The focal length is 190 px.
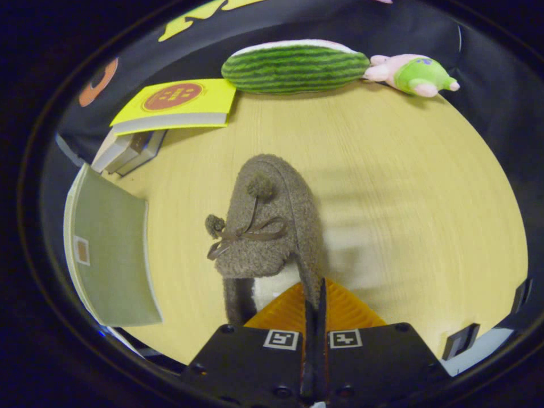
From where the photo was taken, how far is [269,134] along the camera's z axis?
28.3 cm

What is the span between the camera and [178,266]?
256 millimetres

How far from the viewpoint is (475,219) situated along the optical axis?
5.51 inches

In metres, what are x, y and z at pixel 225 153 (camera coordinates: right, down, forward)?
(-0.081, -0.096, 0.298)

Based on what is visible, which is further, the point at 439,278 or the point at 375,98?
the point at 375,98

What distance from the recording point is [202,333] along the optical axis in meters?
0.211

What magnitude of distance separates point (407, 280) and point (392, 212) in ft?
0.319

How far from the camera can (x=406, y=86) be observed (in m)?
0.206

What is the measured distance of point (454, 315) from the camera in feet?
0.356

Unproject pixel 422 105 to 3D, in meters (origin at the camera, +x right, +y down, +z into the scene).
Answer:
(0.266, -0.227, 0.220)

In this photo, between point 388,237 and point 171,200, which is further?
point 171,200

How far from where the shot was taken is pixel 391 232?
18.2 cm

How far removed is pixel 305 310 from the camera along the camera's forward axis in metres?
0.096

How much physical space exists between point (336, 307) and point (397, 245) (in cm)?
13.5

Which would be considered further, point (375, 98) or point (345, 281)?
point (375, 98)

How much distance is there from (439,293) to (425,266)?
52 mm

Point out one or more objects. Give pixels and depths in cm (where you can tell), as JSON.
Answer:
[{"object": "brown fuzzy shoe", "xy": [271, 220]}, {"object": "yellow book", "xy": [178, 103], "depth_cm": 28.7}, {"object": "storage box", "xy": [109, 256]}, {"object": "pale wooden table", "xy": [399, 187], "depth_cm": 19.5}, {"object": "striped green watermelon plush", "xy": [295, 67]}]

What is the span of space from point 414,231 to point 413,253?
3.1 centimetres
